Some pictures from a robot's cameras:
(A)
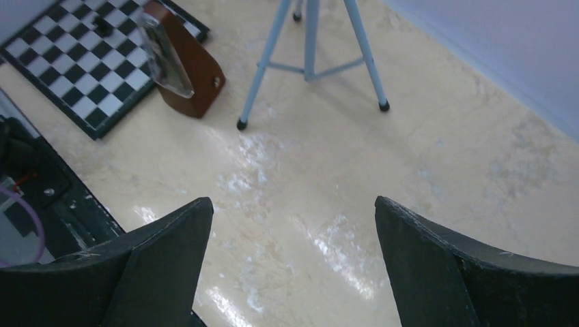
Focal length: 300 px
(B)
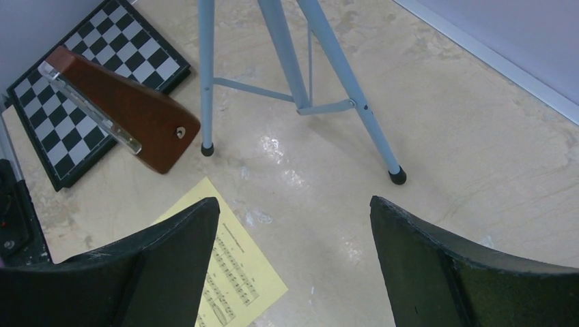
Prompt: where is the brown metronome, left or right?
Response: left

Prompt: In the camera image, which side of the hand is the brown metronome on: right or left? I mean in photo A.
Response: left

